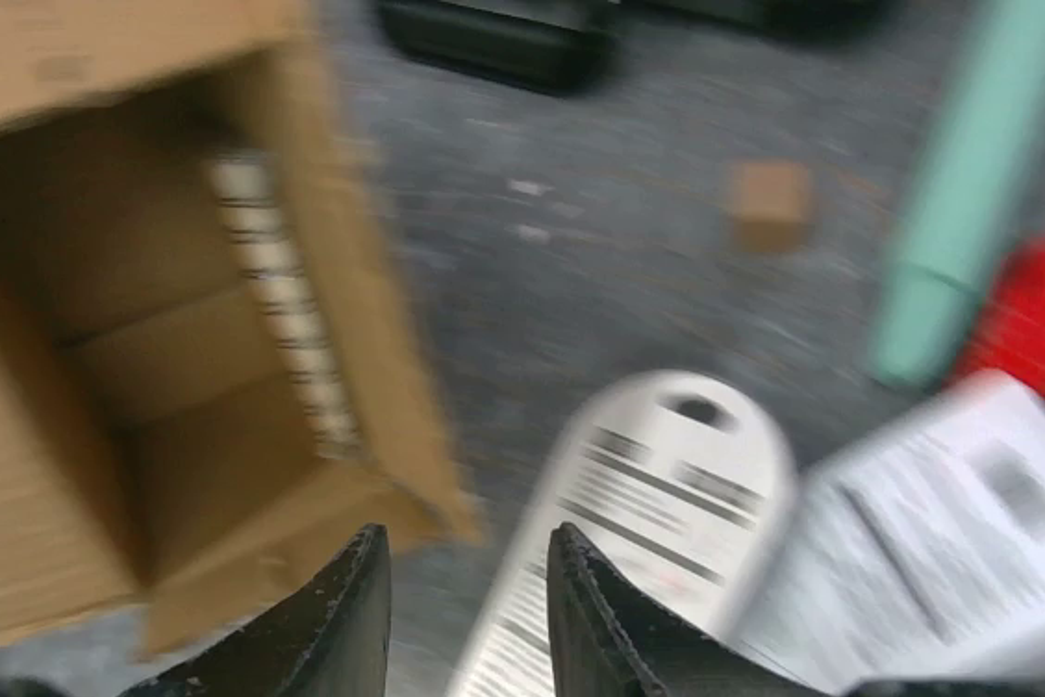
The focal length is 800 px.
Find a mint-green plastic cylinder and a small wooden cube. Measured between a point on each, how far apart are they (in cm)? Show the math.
Mint-green plastic cylinder: pixel (942, 212), depth ≈ 27.5 cm
Small wooden cube: pixel (773, 186), depth ≈ 30.0 cm
Gap in the image plane ≈ 5.2 cm
Depth gap = 30.0 - 27.5 = 2.5 cm
Distance = √(gap in the image plane² + depth gap²) = √(5.2² + 2.5²) = 5.8 cm
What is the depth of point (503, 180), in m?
0.36
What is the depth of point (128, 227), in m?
0.29
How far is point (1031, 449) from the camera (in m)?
0.25
